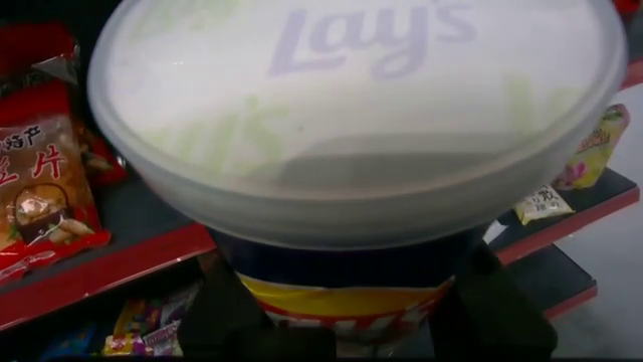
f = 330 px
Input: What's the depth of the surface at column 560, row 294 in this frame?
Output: Approx. 109.0cm
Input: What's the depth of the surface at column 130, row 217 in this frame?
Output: Approx. 44.3cm
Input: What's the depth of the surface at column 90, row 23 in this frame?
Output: Approx. 51.6cm
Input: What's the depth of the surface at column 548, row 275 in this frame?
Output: Approx. 114.0cm
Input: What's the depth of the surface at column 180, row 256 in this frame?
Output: Approx. 40.9cm
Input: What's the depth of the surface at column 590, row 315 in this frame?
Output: Approx. 114.0cm
